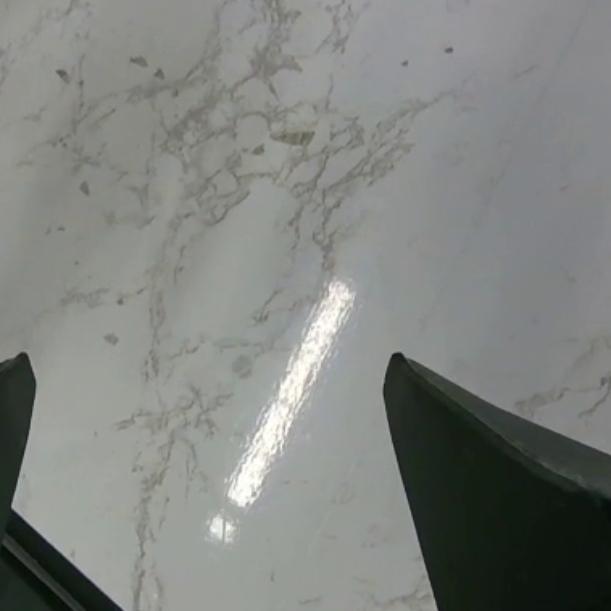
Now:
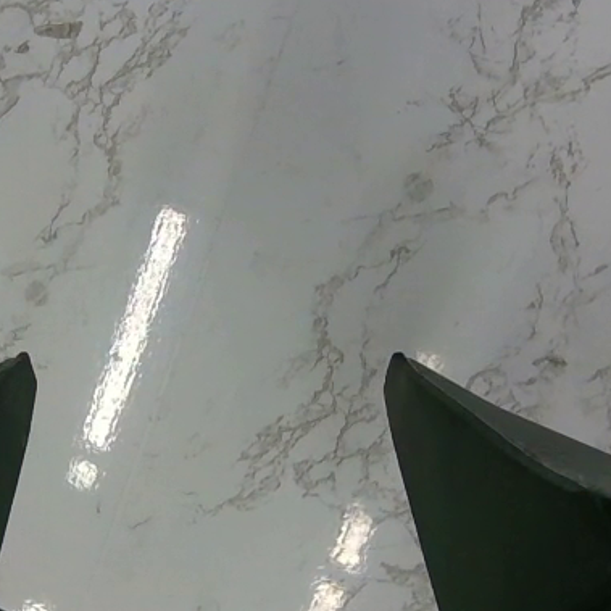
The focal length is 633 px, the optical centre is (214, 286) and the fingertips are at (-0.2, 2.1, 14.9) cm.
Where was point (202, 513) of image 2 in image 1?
[373, 604]
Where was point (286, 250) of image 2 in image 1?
[487, 362]
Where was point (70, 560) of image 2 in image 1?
out of view
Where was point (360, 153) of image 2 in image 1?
[576, 277]
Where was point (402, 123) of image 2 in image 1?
out of view
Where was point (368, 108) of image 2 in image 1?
[589, 234]
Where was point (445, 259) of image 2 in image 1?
out of view
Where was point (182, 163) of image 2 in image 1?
[393, 267]
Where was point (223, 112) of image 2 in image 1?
[438, 223]
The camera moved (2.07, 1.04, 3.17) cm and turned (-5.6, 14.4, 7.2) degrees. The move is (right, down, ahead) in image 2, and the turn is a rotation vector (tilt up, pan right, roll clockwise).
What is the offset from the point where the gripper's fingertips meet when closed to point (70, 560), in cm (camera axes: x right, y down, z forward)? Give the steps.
Match in image 1: out of view, so can't triangulate
Depth ~ 32.7 cm
Right of the camera ~ -7.5 cm
Down from the camera ~ 14.3 cm
Offset = (right, down, depth) - fingertips = (-7.5, 14.3, 32.7) - (-0.2, 2.1, 14.9) = (-7.3, 12.2, 17.8) cm
Would the fingertips close on that exact spot? no
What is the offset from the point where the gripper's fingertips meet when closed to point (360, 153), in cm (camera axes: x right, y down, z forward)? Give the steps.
Match in image 1: (576, 277)
Lens distortion: small
With the camera's turn undone = (576, 277) rotated by (5.6, -14.4, -7.2) degrees = (383, 187)
Shift in y = 187 - 153 = 34 px
Pixels from centre = 187 - 286 = -99 px
Depth = (focal length * move down - pixels from centre * move ahead) / shift = (633 * 1.04 - (-99) * 3.17) / 34 = (658.32 - (-313.83)) / 34 = 972.15 / 34 = 28.6 cm
Right of the camera = (x - centre x) * depth / focal length = (360 - 214) * 28.6 / 633 = 6.6 cm
Down from the camera = (y - centre y) * depth / focal length = (153 - 286) * 28.6 / 633 = -6.0 cm
Offset = (right, down, depth) - fingertips = (6.6, -6.0, 28.6) - (-0.2, 2.1, 14.9) = (6.8, -8.1, 13.7) cm
Would the fingertips close on that exact spot? no
